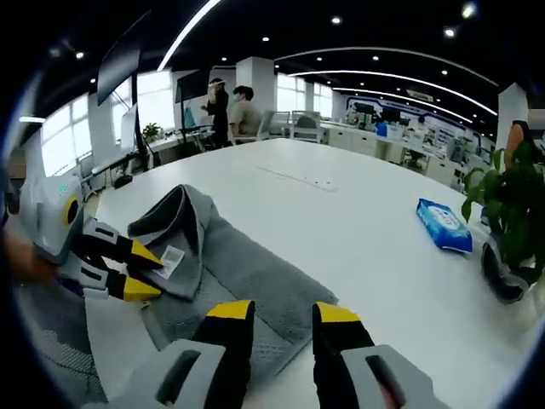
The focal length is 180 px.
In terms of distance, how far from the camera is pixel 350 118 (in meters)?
4.734

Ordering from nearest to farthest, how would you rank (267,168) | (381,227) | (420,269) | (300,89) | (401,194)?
1. (420,269)
2. (381,227)
3. (401,194)
4. (267,168)
5. (300,89)

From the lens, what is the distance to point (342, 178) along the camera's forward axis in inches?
21.26

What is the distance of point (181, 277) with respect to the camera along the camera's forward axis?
18.8 cm

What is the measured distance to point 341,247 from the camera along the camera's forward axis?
0.270 metres

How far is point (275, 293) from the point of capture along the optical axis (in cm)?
17.9

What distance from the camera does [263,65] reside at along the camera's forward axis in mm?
2951

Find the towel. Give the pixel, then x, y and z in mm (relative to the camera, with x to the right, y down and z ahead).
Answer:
(255,281), at (-27, 70, 193)

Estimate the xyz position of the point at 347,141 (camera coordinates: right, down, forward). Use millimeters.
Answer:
(983, -1153, 2354)

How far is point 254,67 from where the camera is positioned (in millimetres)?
2848

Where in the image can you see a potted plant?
[511,204]

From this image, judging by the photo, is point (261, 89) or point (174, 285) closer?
point (174, 285)

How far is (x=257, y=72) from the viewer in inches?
116.60

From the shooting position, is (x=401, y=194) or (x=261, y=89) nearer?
(x=401, y=194)

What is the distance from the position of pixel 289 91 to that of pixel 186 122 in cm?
453.5

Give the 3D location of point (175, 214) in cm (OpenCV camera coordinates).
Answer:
(-16.6, -0.8, 25.3)

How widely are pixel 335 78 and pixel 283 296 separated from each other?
6797 mm

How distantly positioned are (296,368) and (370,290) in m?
0.131

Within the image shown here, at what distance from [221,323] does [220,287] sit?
11.8 centimetres
